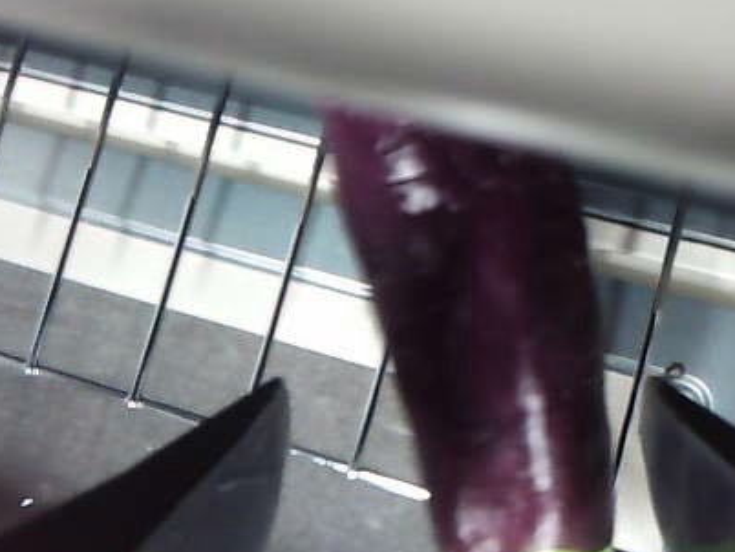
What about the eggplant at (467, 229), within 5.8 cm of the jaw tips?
yes
